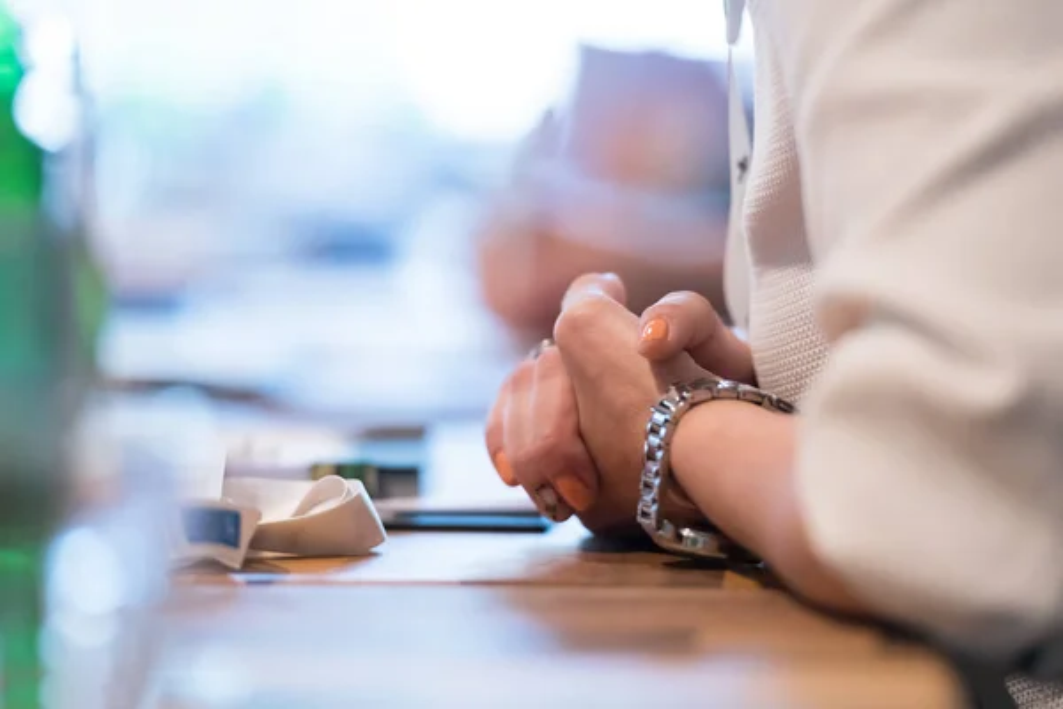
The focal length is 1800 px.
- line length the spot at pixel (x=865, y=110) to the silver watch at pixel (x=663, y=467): 16 cm.
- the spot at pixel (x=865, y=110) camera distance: 54 cm.
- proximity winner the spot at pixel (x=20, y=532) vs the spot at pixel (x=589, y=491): The spot at pixel (x=20, y=532).
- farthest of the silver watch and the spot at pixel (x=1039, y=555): The silver watch.
